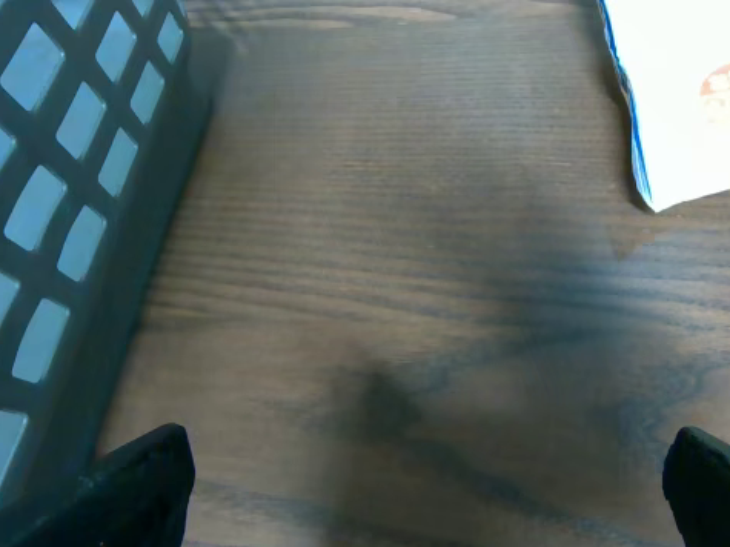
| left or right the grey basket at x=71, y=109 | Left. |
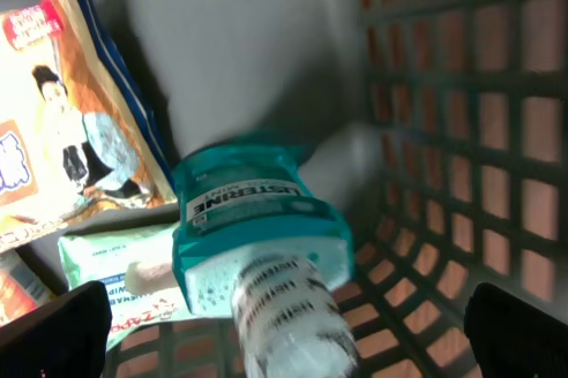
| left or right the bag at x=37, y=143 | Left. |
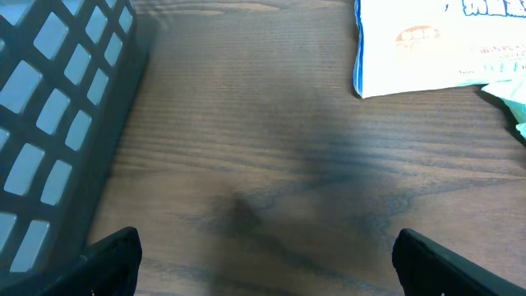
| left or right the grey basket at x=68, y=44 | Left. |
